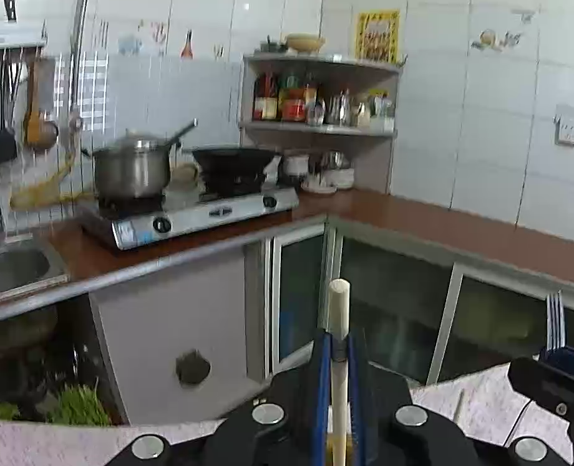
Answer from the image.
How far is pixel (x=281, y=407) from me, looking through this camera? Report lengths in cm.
~8.1 centimeters

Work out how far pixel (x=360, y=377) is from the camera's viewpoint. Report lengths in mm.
~91 millimeters

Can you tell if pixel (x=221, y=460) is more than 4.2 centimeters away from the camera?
Yes

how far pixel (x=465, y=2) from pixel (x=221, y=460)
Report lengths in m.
~1.949 meters

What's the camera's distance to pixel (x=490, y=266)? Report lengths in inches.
~41.7 inches

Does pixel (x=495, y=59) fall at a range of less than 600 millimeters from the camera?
No

